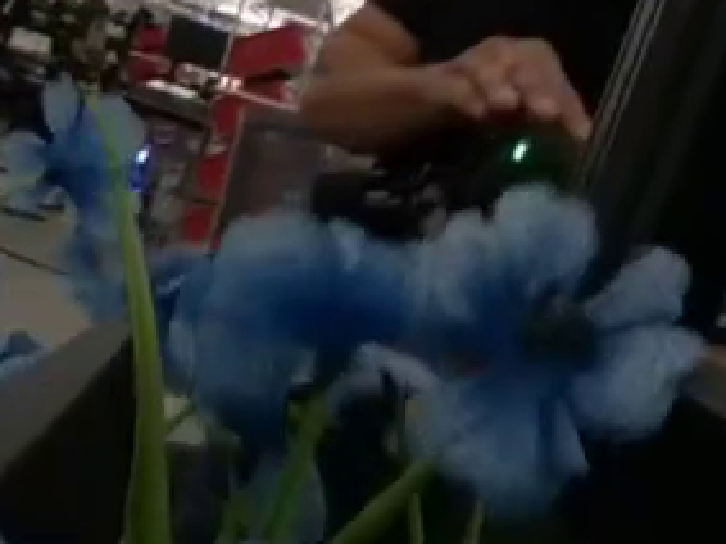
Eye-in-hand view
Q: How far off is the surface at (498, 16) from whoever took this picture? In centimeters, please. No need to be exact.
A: 70 cm
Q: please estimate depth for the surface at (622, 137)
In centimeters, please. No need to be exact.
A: 24 cm
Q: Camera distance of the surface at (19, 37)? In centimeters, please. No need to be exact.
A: 494 cm
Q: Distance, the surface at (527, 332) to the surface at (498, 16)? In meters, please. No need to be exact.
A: 0.67 m
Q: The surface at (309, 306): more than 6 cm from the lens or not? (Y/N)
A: Y
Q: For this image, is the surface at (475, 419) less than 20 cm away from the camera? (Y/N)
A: Y
